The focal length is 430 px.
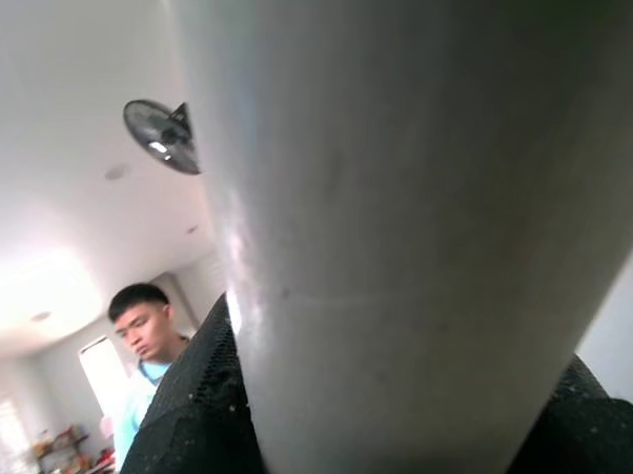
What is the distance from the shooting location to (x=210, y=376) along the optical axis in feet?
0.212

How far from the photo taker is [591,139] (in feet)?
0.141

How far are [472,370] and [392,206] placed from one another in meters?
0.027

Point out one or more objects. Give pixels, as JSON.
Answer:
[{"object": "person", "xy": [145, 341]}, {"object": "ceiling fan", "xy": [163, 137]}]

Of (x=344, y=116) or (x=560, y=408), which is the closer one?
(x=344, y=116)

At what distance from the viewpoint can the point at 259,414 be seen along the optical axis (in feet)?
0.202

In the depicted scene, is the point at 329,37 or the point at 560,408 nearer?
the point at 329,37

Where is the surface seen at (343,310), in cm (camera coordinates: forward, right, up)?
(5.4, 0.3, -0.9)

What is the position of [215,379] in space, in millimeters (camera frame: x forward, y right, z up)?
(63, -15, -21)

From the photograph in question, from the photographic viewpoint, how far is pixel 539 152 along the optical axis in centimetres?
4.3

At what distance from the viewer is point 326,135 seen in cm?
4.5

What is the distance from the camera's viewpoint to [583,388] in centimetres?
6.5

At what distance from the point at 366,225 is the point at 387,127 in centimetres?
1.1

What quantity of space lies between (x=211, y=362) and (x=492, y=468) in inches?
1.81

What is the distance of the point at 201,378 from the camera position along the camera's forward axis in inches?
2.49

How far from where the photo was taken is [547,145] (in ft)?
0.140
